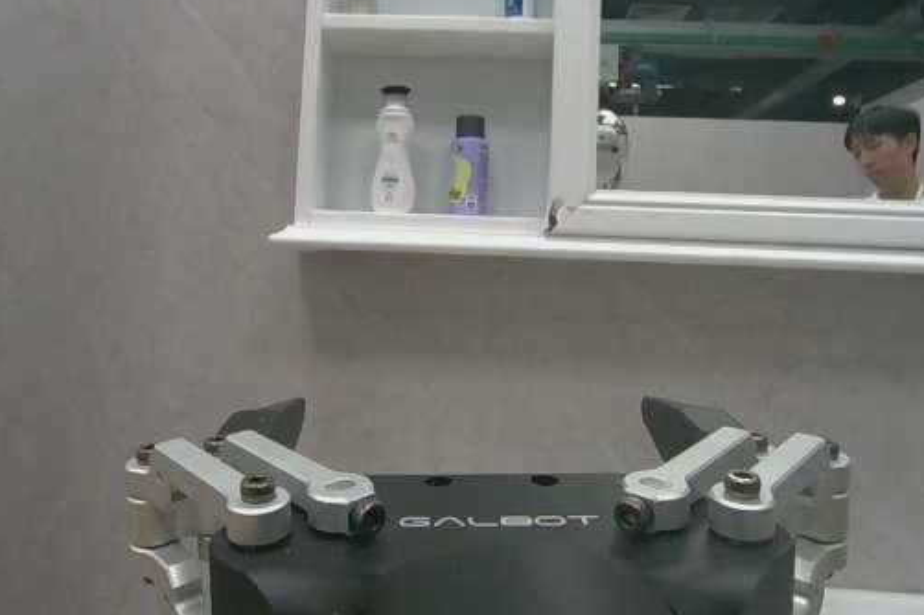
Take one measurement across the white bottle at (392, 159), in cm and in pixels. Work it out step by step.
Actual size ≈ 14.3 cm
Edges: (392, 85), (392, 212)
Apparent size = 212 − 85 = 127 px
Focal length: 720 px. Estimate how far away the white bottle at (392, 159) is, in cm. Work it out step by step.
Distance from the camera = focal length × actual size ÷ apparent size = 720 × 14.3 ÷ 127 = 81.1 cm
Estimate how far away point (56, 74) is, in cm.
90.8
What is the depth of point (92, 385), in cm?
88.0
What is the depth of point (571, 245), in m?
0.744
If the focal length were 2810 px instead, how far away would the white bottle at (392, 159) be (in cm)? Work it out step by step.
Distance from the camera = focal length × actual size ÷ apparent size = 2810 × 14.3 ÷ 127 = 316.4 cm
